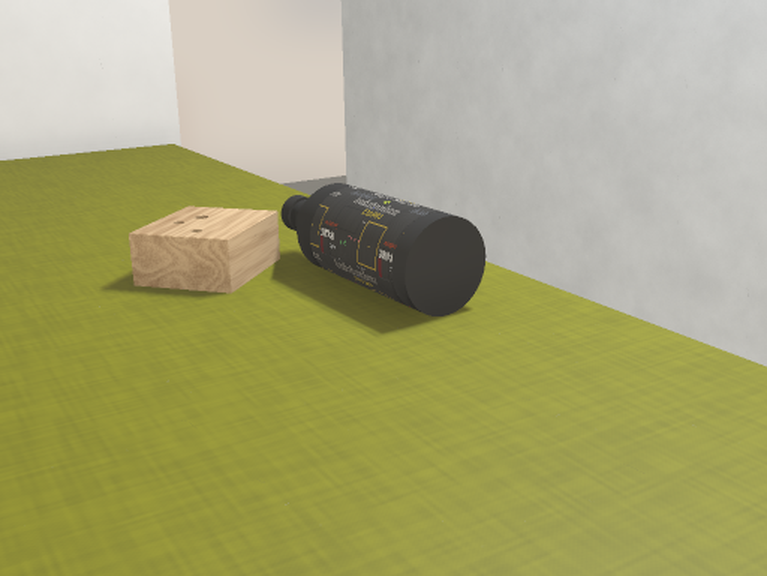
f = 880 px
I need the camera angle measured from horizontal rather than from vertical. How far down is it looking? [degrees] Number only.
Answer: 18
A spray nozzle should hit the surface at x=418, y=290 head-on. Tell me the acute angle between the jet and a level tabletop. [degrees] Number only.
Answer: 0
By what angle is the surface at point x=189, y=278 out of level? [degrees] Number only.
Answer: 90
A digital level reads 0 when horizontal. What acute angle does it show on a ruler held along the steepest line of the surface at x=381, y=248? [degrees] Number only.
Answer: 70
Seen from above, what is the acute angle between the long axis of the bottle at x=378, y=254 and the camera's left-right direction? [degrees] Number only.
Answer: 55
